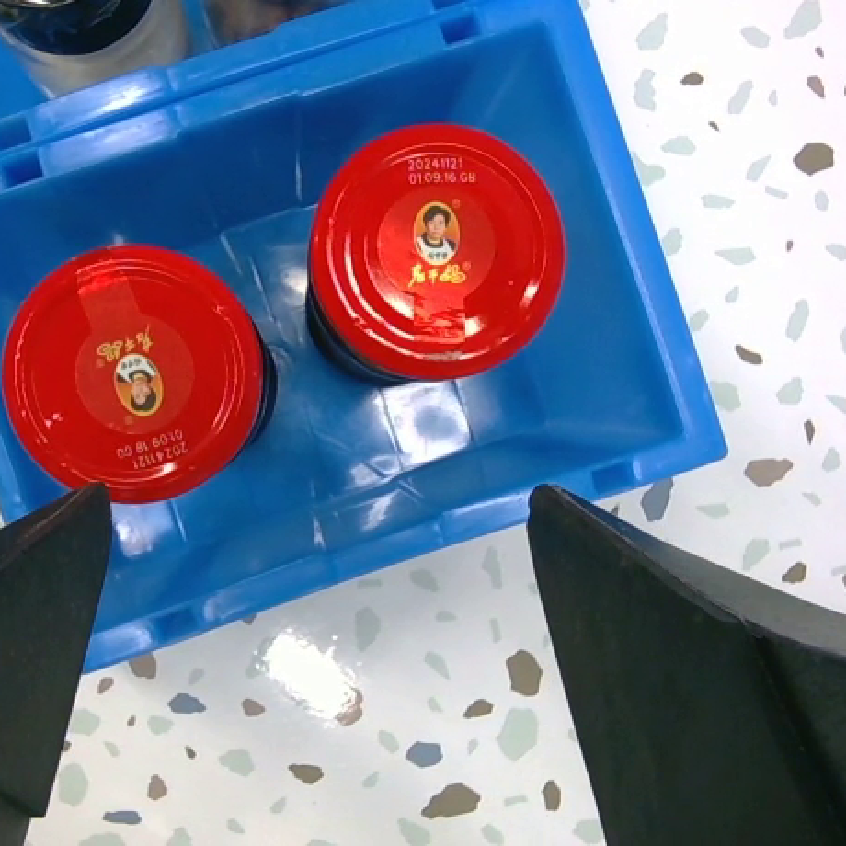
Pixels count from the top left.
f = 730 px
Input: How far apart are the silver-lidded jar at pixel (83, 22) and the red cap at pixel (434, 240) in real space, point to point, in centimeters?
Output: 12.7 cm.
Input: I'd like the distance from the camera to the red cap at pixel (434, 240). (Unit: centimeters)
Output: 18.3 cm.
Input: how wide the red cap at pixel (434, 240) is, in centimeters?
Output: 6.4 cm.
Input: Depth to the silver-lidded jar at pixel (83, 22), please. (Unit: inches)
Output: 8.4 in.
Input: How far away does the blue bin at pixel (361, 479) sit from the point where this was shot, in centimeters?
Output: 31.8 cm.
